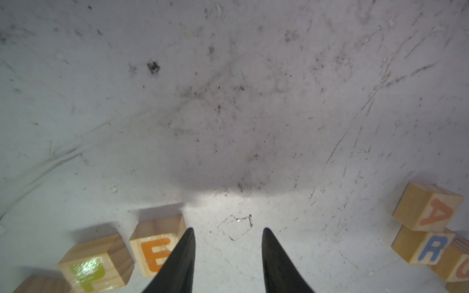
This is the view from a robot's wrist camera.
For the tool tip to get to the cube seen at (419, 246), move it 14.7 centimetres right, 3.6 centimetres down and 1.8 centimetres forward.
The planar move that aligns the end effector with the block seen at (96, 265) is 8.2 centimetres left and 1.9 centimetres down.
